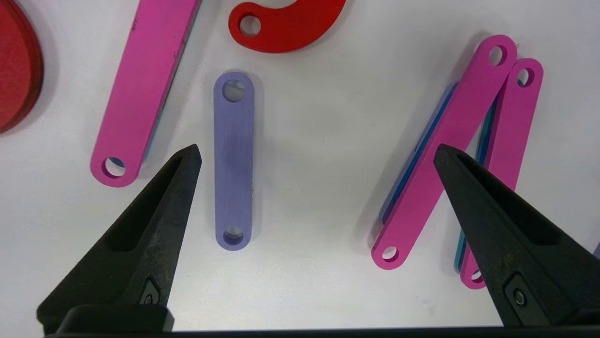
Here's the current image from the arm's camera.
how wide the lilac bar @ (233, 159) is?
1.8 cm

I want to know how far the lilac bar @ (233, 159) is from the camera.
14.3 cm

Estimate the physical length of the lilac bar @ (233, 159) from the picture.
8.7 cm

